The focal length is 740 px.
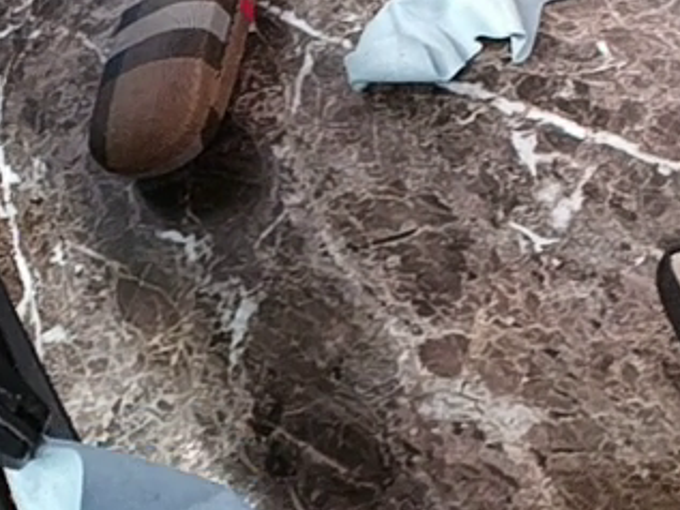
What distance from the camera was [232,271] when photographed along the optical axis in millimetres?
284

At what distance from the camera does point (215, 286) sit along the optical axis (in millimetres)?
285

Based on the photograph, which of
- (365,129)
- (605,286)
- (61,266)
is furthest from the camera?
(61,266)

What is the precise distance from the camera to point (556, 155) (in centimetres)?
25.8

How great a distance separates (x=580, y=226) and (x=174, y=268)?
15.9cm

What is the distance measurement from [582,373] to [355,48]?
151 millimetres

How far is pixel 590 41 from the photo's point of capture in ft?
0.902

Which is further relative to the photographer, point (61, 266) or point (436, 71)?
point (61, 266)

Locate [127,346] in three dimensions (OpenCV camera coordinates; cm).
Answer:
(-8.5, 3.6, 28.6)

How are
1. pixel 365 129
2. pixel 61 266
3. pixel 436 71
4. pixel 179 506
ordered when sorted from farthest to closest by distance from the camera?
pixel 61 266
pixel 365 129
pixel 436 71
pixel 179 506

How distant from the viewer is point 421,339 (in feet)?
0.806

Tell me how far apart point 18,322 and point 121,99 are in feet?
0.372

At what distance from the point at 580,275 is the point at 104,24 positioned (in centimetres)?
29.6

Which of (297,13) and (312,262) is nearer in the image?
(312,262)

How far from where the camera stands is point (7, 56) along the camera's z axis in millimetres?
419

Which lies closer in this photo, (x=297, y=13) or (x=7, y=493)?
(x=7, y=493)

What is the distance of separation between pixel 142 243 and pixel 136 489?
0.607 feet

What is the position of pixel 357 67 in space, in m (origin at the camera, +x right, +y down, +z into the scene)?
(0.008, -0.074, 0.286)

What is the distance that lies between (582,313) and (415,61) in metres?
0.109

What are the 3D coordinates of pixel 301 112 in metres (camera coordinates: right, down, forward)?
(-0.015, -0.060, 0.308)

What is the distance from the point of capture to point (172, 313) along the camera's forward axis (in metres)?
0.285

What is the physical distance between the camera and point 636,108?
25.5 centimetres

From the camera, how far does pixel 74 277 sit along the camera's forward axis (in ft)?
1.031
